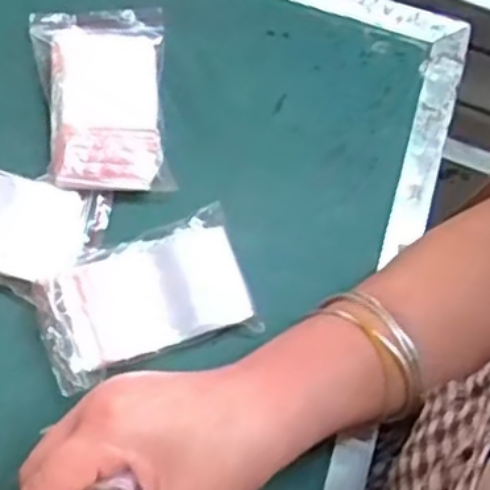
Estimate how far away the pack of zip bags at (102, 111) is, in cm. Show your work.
Edges: (102, 11), (102, 189)
True span: about 9.9 cm
Span in pixels = 189 - 11 = 178 px
Focal length: about 800 px
Depth = focal length * true span / span in pixels = 800 * 9.9 / 178 = 44.5 cm
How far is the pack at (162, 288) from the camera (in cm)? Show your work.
Edges: (40, 337), (240, 268)
True span: about 10.8 cm
Span in pixels = sqrt((240 - 40)^2 + (337 - 268)^2) = 212 px
Depth = focal length * true span / span in pixels = 800 * 10.8 / 212 = 40.8 cm
